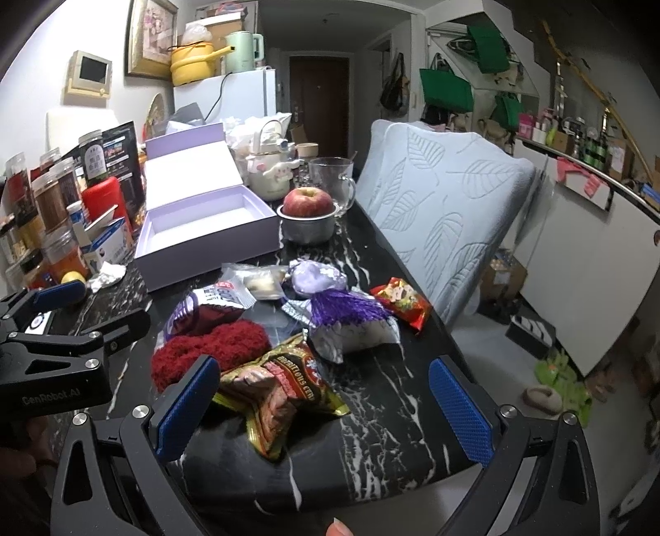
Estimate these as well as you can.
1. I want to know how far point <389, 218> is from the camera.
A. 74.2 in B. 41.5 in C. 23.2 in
C
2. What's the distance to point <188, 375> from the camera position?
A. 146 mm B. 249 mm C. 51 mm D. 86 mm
D
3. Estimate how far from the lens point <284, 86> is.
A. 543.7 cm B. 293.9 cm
B
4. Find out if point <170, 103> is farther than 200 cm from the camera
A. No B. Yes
A
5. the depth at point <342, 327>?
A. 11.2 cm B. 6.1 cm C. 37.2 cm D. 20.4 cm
D
